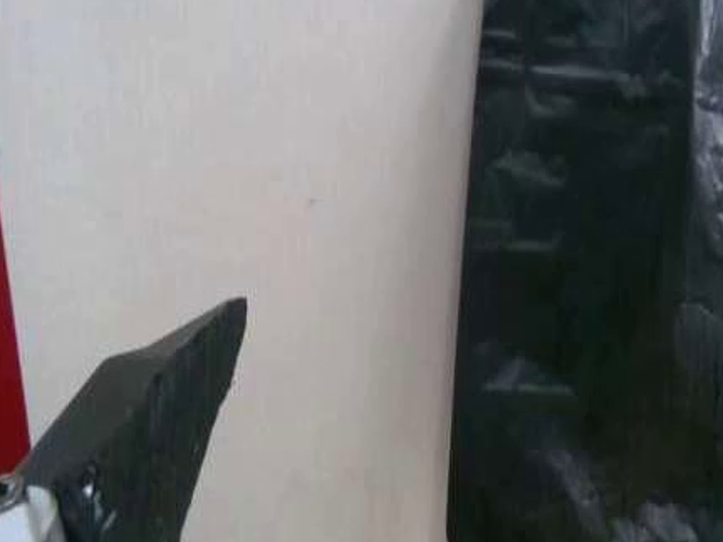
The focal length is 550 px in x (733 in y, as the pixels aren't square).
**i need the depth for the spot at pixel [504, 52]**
44.6 cm

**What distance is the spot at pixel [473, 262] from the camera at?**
45.7 cm

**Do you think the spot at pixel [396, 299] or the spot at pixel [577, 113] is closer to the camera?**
the spot at pixel [577, 113]

